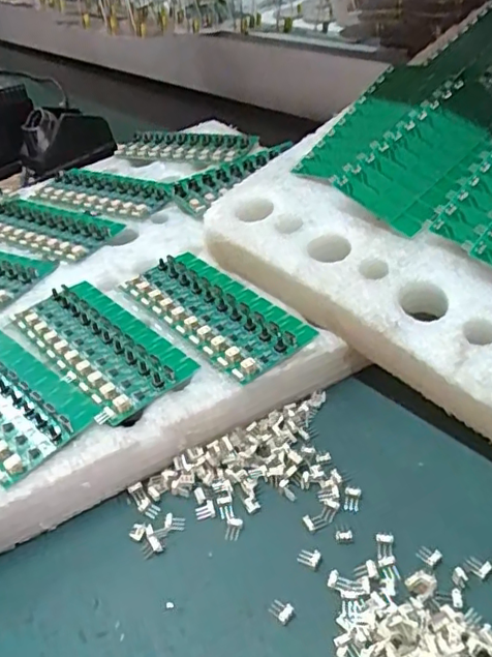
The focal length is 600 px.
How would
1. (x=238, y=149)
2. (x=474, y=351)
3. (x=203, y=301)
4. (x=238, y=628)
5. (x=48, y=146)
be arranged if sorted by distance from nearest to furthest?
1. (x=238, y=628)
2. (x=474, y=351)
3. (x=203, y=301)
4. (x=238, y=149)
5. (x=48, y=146)

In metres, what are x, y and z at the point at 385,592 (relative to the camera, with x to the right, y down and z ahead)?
(0.062, 0.118, 0.274)

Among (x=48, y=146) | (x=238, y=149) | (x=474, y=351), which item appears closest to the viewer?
(x=474, y=351)

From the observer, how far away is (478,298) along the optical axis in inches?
13.25

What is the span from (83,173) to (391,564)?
45.7 cm

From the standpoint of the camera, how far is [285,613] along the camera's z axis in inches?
10.65

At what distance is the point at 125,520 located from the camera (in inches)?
12.51

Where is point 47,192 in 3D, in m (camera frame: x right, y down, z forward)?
(-0.191, -0.130, 0.564)

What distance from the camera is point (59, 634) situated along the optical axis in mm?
275

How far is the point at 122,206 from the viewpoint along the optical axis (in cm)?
51.6

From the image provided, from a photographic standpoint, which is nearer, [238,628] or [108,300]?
[238,628]

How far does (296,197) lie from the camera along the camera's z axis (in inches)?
16.54

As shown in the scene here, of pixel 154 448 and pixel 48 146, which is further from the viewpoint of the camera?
pixel 48 146

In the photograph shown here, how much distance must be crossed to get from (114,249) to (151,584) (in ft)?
0.881

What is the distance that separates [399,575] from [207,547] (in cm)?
9.3

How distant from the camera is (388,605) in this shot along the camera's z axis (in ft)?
0.871

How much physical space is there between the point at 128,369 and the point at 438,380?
175mm

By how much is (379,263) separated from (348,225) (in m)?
0.043

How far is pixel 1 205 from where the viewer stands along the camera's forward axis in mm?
551

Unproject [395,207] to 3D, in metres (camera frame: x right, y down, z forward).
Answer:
(0.095, -0.077, 0.382)

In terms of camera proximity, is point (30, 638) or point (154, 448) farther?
point (154, 448)

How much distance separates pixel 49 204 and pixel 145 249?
5.36 inches

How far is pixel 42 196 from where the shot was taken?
1.821 ft
